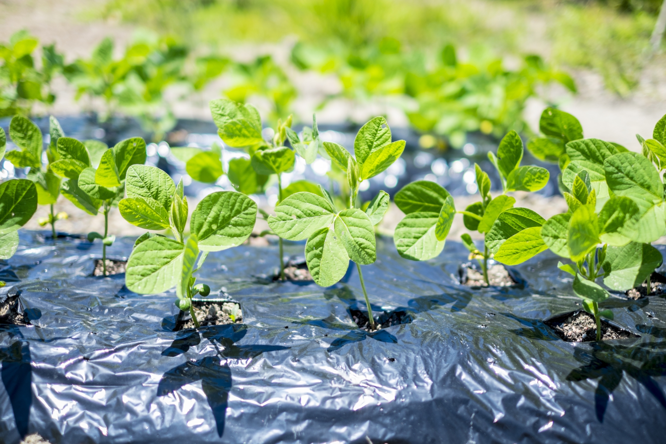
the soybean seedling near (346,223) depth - 37 cm
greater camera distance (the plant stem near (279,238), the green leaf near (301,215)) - the plant stem
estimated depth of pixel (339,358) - 38 cm
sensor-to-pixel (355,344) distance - 39 cm
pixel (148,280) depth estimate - 33 cm
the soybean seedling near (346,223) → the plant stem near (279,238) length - 18 cm
